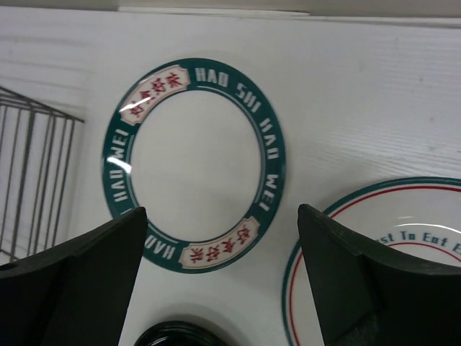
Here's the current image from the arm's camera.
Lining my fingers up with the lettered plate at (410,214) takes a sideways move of 0.141 m to the right.
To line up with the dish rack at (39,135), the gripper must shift left.
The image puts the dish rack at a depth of 0.378 m.
